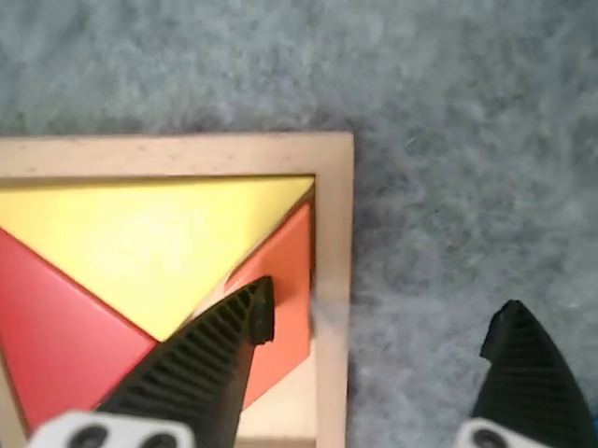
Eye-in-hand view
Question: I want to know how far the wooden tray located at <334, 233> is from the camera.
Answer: 11.8 cm

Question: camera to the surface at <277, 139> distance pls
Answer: 10.9 cm

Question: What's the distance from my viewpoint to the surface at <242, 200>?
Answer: 11.5 cm

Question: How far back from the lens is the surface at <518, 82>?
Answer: 11.0 cm

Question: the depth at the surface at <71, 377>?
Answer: 13.5 cm

